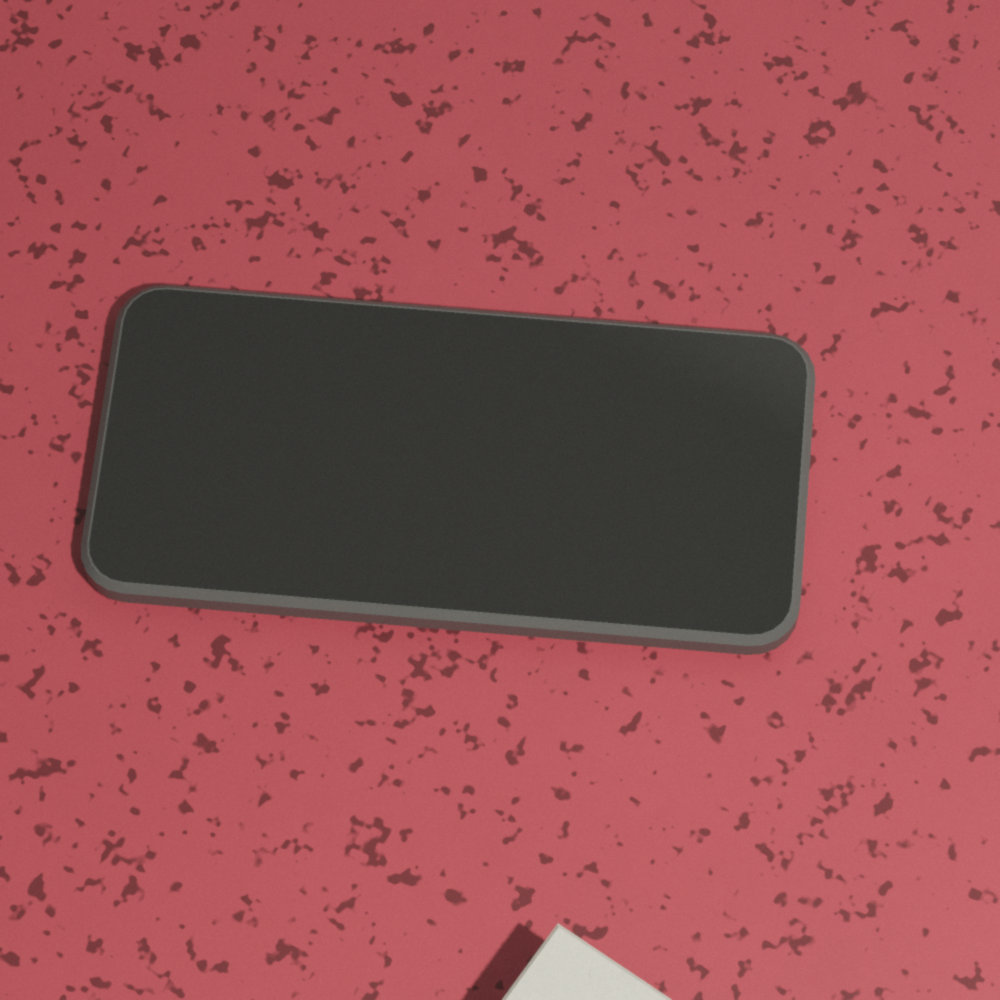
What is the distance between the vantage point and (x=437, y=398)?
814 mm

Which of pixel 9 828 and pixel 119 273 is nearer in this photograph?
pixel 9 828

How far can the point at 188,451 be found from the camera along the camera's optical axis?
80.9cm

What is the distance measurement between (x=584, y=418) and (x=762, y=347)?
1.68 inches

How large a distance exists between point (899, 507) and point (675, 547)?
0.168ft

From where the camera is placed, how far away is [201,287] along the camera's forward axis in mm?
828

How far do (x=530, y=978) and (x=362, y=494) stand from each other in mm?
121

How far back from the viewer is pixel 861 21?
86.2cm

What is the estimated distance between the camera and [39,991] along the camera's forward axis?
768mm

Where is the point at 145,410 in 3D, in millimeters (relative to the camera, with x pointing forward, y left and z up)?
(814, 77, 19)

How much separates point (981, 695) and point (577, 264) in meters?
0.134

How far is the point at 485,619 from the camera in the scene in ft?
2.603

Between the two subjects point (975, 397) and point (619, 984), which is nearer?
point (619, 984)

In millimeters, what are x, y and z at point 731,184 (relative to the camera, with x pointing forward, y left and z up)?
(845, -52, 71)

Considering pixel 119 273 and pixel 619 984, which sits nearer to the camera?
pixel 619 984

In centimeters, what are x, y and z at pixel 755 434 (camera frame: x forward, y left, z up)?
(81.0, -5.5, 1.4)

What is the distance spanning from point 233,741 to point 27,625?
0.052 m

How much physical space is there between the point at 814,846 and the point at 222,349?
16.9 cm

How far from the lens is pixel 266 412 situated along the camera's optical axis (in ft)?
2.668

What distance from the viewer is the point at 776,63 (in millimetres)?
858

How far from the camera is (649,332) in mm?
820
